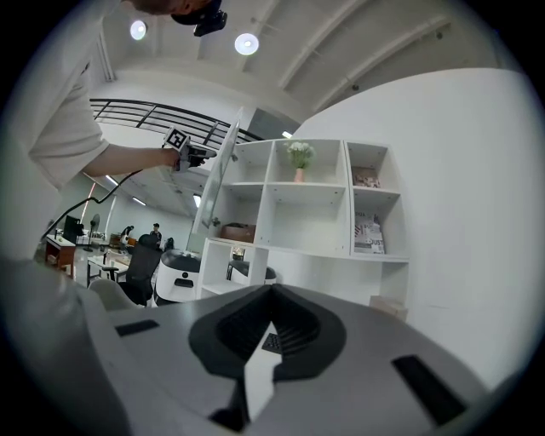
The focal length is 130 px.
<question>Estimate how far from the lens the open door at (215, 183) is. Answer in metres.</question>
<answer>0.449 m.</answer>
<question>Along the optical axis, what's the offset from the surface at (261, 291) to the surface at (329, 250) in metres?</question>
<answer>0.592 m.</answer>
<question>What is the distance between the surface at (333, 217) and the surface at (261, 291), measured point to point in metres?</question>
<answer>0.734 m.</answer>
